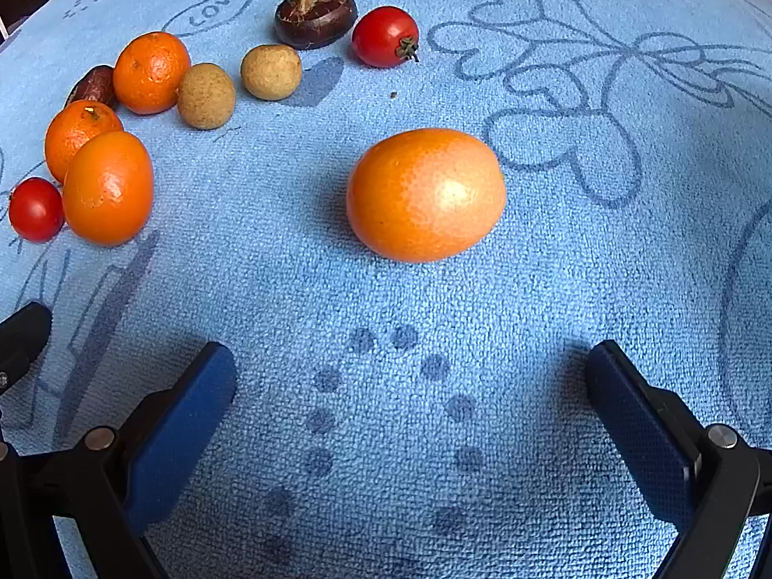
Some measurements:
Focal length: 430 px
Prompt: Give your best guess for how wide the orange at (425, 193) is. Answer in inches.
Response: Maybe 1.7 in.

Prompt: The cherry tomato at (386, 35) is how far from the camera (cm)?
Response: The depth is 16.8 cm.

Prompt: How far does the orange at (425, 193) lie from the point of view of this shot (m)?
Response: The depth is 0.106 m.

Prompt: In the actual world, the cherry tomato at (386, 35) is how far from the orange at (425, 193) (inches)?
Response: It comes to 3.8 in.

